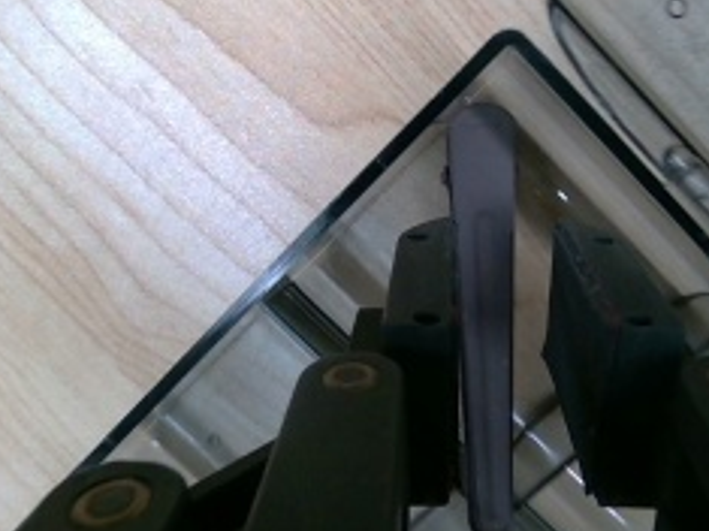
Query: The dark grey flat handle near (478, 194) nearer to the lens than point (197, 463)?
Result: yes
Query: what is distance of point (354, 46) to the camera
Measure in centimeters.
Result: 13.2
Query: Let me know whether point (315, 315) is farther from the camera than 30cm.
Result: no
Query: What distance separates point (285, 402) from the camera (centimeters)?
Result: 15.2
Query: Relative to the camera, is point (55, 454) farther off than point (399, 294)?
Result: yes
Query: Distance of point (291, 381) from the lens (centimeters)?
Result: 15.1
